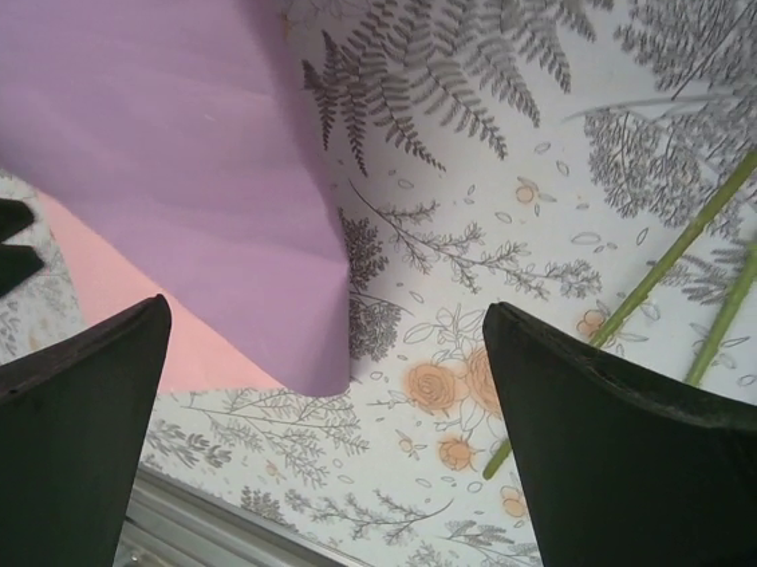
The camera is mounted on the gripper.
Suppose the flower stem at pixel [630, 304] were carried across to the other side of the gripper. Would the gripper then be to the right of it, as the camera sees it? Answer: Yes
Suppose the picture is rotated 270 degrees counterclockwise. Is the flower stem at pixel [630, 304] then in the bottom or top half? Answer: Bottom
